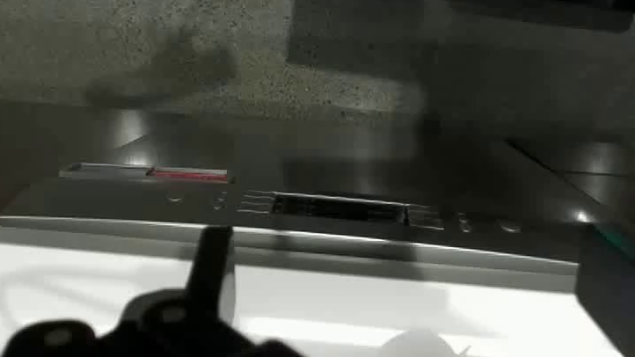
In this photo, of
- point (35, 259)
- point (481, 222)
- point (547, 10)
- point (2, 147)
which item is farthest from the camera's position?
point (547, 10)

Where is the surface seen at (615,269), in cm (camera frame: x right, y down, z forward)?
(6.6, 2.0, 14.7)

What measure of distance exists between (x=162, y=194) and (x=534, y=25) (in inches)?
36.44

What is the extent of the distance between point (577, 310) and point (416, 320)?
0.116m

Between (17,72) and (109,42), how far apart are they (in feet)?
0.703

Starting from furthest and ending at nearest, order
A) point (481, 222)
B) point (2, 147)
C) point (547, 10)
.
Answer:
point (547, 10) → point (2, 147) → point (481, 222)

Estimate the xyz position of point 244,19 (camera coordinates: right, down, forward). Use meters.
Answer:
(-0.149, -0.320, 1.290)

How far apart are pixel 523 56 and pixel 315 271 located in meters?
0.946

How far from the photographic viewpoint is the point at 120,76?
1329 millimetres

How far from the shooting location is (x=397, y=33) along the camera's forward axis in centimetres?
128.3

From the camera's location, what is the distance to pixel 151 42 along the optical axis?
1.310m

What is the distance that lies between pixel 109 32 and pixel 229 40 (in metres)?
0.250

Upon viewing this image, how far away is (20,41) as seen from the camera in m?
1.320

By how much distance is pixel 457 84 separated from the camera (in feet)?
4.273

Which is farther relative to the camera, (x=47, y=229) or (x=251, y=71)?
(x=251, y=71)

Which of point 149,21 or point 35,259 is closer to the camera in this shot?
point 35,259

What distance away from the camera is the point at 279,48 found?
1300mm

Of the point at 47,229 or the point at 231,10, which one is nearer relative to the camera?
the point at 47,229

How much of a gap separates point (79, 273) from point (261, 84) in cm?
88.7

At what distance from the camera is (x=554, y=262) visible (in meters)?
0.512

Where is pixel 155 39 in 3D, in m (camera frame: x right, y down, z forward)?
(-0.334, -0.286, 1.307)

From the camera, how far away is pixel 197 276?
0.131 m

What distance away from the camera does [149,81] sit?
132.9 centimetres
